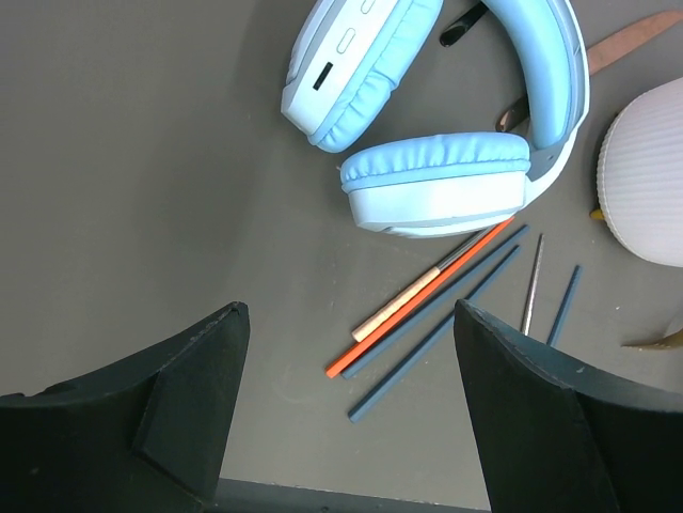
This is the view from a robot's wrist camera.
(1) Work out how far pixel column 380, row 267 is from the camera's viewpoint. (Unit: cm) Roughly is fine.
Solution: Roughly 30 cm from the viewpoint.
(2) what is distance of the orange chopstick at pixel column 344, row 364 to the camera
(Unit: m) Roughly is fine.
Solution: 0.29 m.
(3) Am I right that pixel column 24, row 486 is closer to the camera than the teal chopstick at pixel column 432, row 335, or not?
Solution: yes
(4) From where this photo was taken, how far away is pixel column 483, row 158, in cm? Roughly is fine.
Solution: 22 cm or so.
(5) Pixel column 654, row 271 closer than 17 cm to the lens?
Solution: no
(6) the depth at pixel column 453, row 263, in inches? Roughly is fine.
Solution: Close to 12 in.
